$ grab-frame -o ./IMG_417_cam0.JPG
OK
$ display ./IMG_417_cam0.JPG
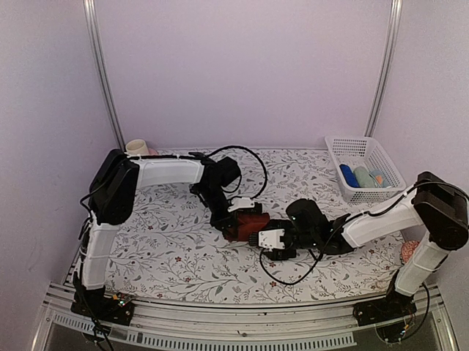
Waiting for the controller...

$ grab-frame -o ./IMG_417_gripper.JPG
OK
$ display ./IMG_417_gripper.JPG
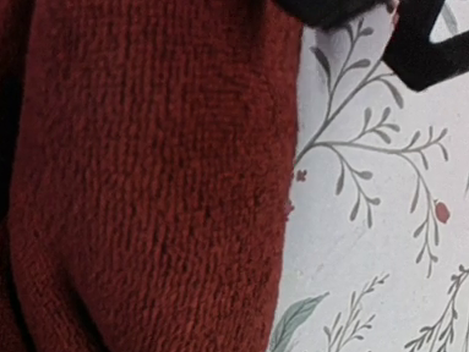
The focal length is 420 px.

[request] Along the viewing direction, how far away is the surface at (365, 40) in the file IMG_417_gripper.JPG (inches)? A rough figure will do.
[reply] 5 inches
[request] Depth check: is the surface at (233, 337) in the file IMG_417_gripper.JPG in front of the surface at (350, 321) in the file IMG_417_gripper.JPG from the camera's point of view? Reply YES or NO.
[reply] YES
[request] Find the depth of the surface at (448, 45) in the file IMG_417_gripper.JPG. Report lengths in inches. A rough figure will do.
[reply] 4 inches
